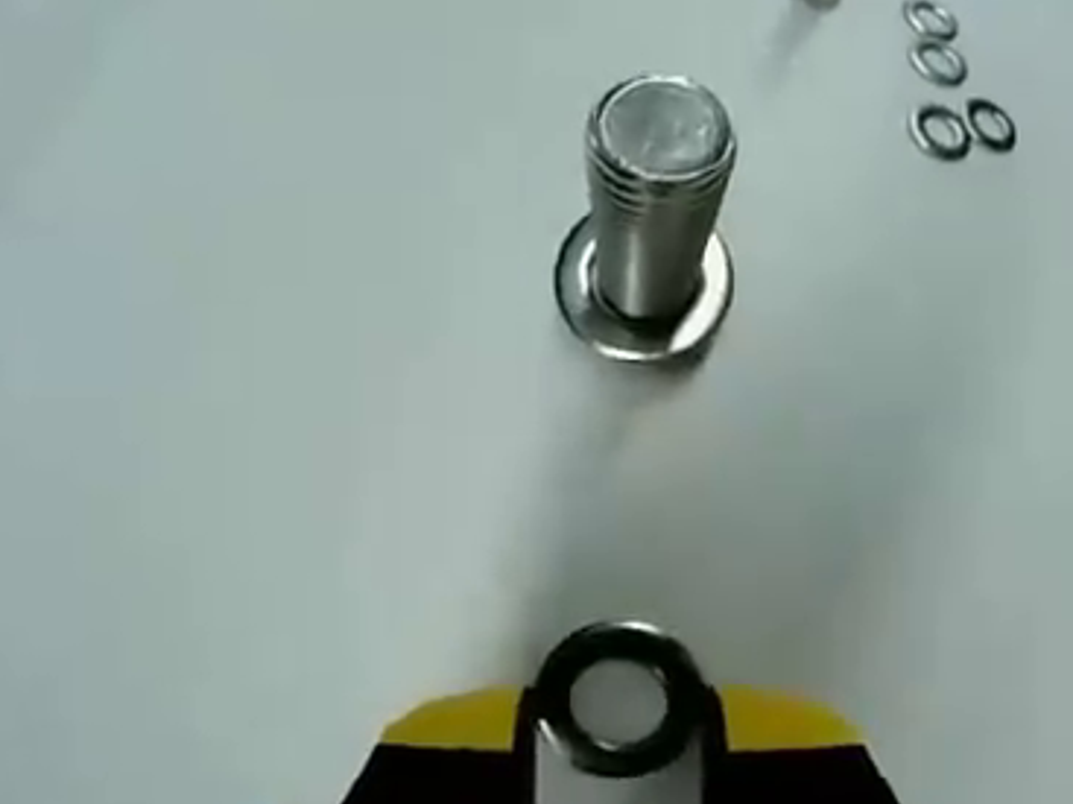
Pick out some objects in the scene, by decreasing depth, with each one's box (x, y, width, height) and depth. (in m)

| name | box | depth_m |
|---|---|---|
| small metal washer | [909, 38, 59, 50] | 0.151 |
| small metal washer | [965, 99, 52, 53] | 0.148 |
| small metal washer | [909, 102, 65, 59] | 0.147 |
| small metal washer | [556, 216, 178, 149] | 0.129 |

